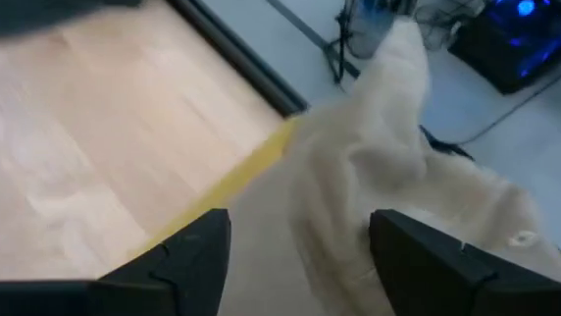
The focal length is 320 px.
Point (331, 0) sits 76.0 inches from the camera.
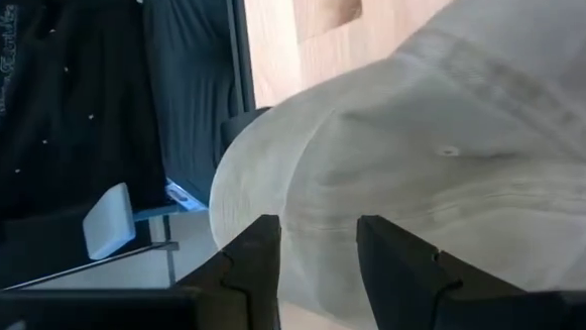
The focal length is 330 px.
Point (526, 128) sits 4.7 inches from the camera.
